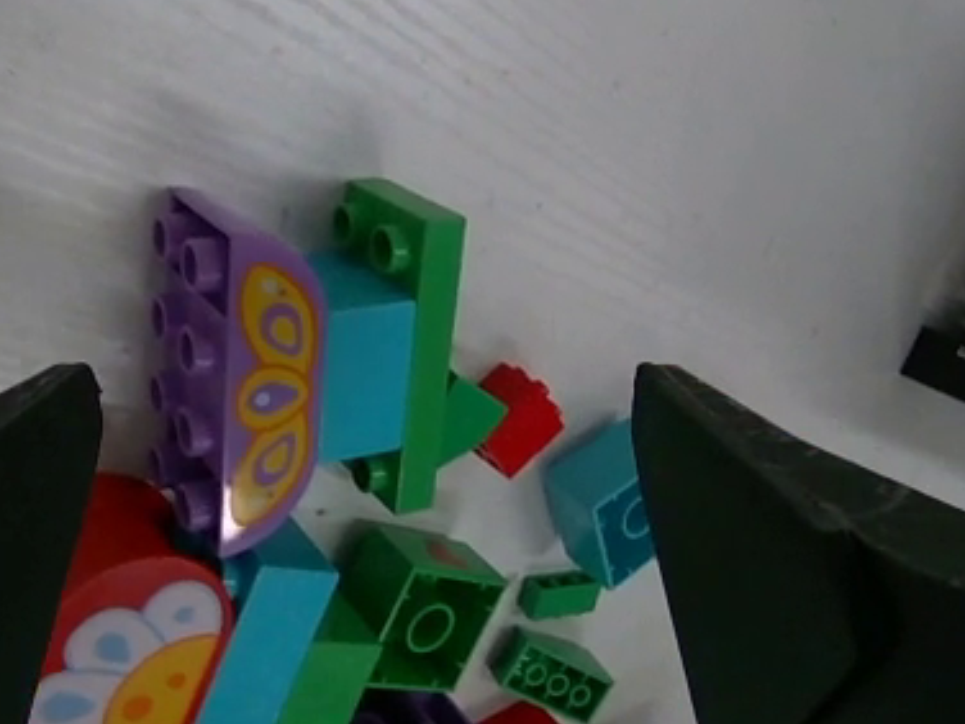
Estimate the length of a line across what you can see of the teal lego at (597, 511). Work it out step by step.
Actual size ≈ 3.9 cm
Edges: (584, 441), (612, 587)
Apparent size = √((612 - 584)² + (587 - 441)²) = 149 px
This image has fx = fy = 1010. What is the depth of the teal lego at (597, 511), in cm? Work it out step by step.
Distance = focal length · actual size / apparent size = 1010 · 3.9 / 149 = 26.4 cm
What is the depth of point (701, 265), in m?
0.28
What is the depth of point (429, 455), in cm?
20.5
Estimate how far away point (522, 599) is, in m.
0.28
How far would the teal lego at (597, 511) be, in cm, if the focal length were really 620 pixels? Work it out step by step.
Distance = focal length · actual size / apparent size = 620 · 3.9 / 149 = 16.2 cm
